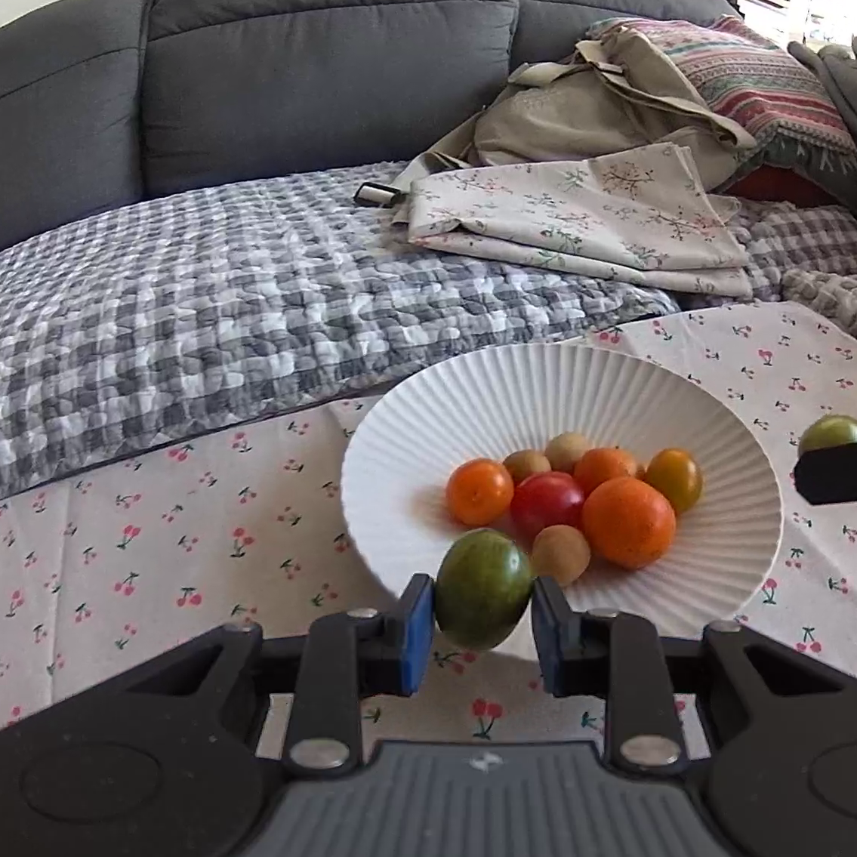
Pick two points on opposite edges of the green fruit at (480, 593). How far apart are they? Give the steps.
True size: about 3.2 cm
Opposite edges: (463, 647), (500, 534)
Size in pixels = sqrt((500 - 463)^2 + (647 - 534)^2) = 119 px
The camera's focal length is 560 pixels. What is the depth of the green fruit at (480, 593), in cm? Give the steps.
Distance = focal length * true size / size in pixels = 560 * 3.2 / 119 = 15.1 cm
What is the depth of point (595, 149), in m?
0.59
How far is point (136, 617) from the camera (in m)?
0.24
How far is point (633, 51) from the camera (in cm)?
60.3
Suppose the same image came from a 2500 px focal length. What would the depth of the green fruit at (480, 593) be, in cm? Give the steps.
Distance = focal length * true size / size in pixels = 2500 * 3.2 / 119 = 67.2 cm
